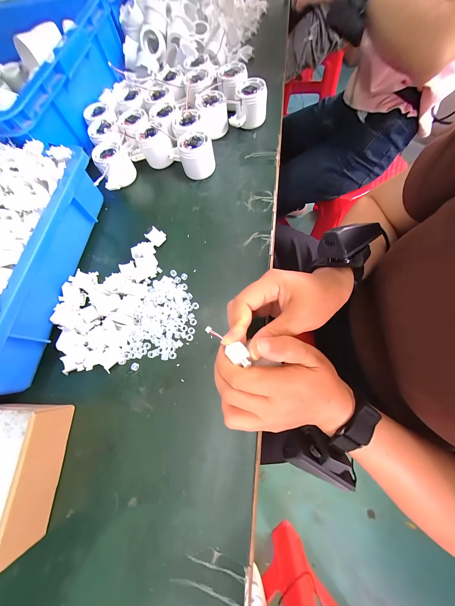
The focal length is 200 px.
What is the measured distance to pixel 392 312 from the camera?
0.214 metres

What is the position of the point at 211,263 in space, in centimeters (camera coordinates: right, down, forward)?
(-2.5, -6.2, 30.9)

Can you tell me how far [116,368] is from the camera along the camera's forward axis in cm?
27.0

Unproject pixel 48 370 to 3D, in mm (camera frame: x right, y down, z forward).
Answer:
(-250, 95, 279)

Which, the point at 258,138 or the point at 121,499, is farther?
the point at 258,138

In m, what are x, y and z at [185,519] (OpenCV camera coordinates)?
(-0.044, 0.225, 0.207)

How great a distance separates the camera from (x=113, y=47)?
1.422ft

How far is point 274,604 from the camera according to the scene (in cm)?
61.4

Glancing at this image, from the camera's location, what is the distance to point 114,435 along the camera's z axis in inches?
9.76

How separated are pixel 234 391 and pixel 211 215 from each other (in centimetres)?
28.2

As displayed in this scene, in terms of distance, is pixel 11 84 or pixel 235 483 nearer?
pixel 235 483

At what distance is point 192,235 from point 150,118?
242mm

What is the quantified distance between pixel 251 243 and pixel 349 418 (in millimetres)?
251

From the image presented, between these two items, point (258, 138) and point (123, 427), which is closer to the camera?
point (123, 427)

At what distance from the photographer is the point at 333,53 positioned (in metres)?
1.098

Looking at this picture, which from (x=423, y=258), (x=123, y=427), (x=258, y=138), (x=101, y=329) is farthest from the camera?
(x=258, y=138)

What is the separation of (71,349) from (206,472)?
0.766ft

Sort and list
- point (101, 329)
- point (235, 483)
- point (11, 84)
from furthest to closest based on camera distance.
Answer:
point (11, 84) → point (101, 329) → point (235, 483)

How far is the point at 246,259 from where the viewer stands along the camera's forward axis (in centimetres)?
30.7

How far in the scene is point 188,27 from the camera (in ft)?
1.490

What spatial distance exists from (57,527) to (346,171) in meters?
0.941

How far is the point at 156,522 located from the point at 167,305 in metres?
0.239

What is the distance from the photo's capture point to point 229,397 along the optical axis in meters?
0.173
